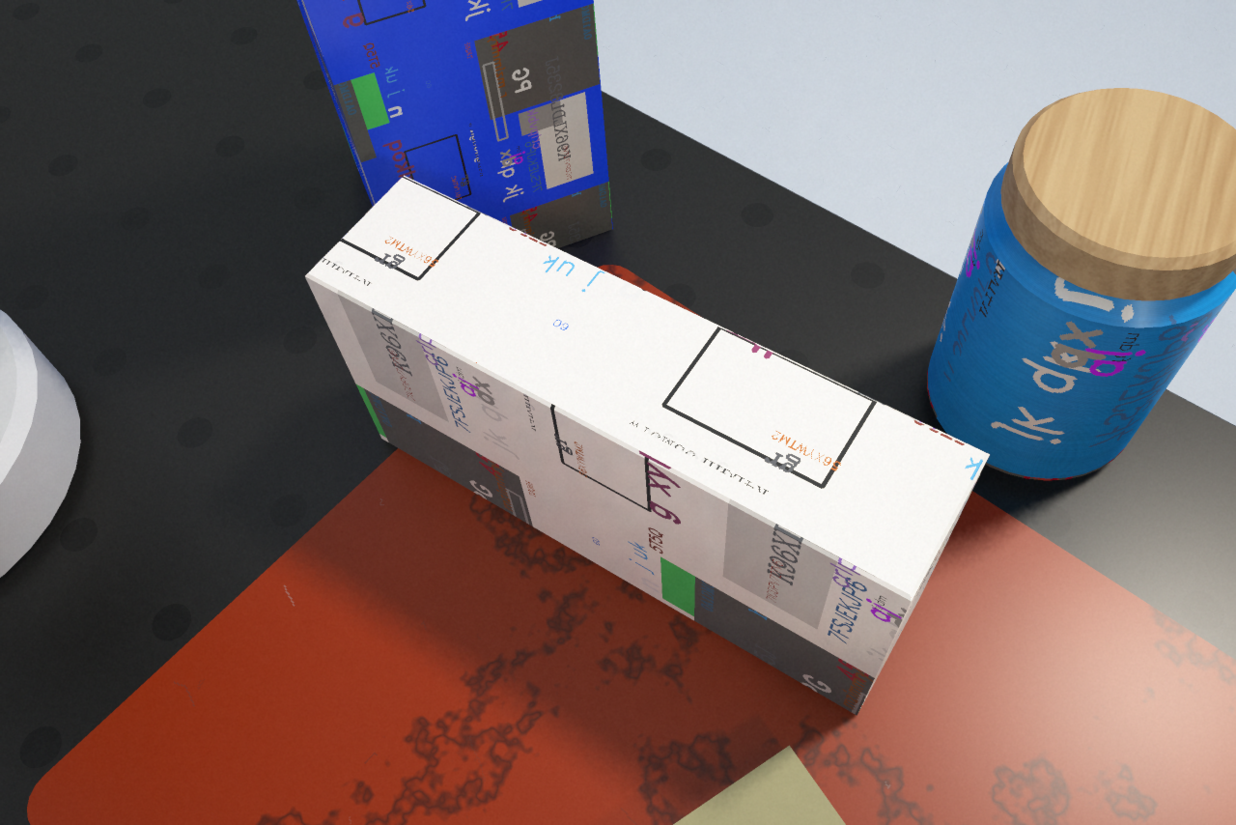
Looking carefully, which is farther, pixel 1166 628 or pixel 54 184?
pixel 54 184

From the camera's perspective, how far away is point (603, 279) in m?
0.27

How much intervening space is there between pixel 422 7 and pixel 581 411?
0.12m

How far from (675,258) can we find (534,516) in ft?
0.37

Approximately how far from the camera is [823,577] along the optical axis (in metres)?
0.23

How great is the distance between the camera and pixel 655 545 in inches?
10.93

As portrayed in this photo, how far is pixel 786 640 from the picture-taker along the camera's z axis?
27.6 centimetres

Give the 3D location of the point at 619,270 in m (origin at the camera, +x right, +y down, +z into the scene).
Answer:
(0.001, -0.049, 0.374)

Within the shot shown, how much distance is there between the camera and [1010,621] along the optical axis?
30.1 cm

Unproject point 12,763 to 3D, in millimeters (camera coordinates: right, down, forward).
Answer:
(-166, 96, 295)

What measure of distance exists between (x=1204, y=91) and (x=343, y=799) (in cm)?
143.5

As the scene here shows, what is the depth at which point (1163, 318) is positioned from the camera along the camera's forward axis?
252 millimetres

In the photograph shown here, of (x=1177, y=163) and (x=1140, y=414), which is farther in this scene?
(x=1140, y=414)

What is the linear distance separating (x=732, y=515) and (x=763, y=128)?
1.20 m

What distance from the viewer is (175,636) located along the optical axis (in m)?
0.31

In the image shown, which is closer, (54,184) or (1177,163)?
(1177,163)

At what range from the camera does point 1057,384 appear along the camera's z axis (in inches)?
10.93

